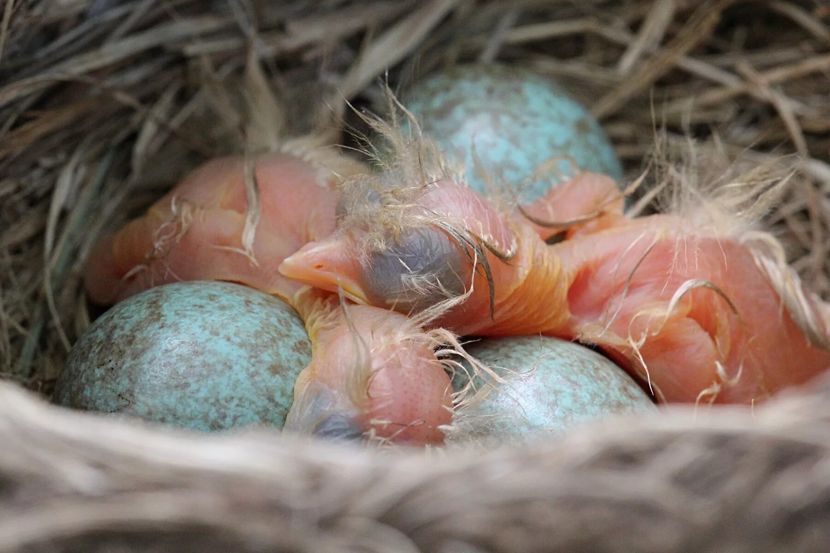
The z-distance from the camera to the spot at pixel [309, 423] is 12.7 centimetres.
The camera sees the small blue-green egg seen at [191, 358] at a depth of 13.2 centimetres.
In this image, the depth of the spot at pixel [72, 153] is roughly 16.9 centimetres.
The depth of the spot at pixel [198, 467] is 10.1 centimetres.
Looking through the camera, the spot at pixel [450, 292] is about 13.6 centimetres away.
